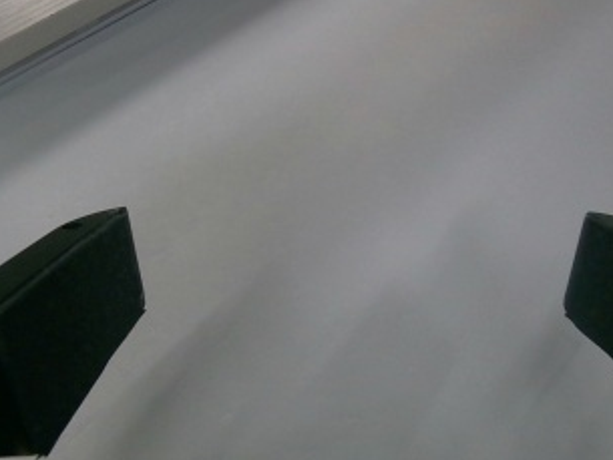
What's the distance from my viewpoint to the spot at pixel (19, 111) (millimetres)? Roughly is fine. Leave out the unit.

163

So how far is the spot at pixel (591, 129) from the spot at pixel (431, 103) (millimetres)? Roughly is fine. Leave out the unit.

58

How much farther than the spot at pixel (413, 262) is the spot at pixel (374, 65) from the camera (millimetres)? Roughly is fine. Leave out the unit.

39

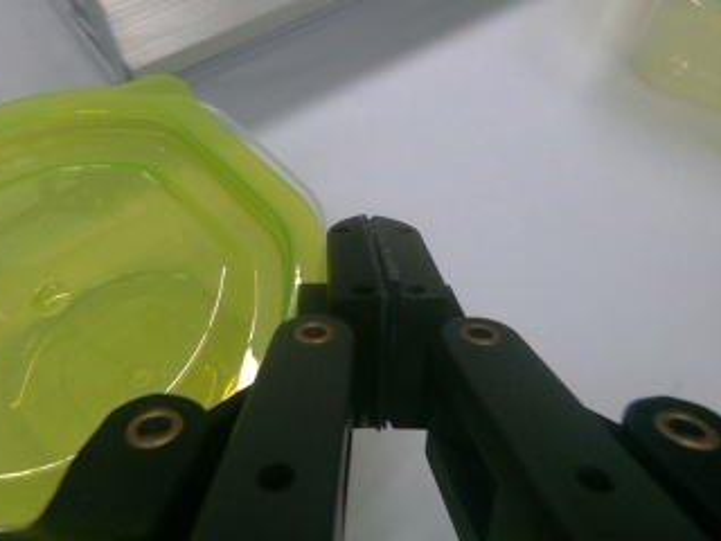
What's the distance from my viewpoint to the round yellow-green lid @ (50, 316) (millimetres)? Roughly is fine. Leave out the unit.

143

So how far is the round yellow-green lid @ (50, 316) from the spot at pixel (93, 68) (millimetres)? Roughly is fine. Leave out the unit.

116

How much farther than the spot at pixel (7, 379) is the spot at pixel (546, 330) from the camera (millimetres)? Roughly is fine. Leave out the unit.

35

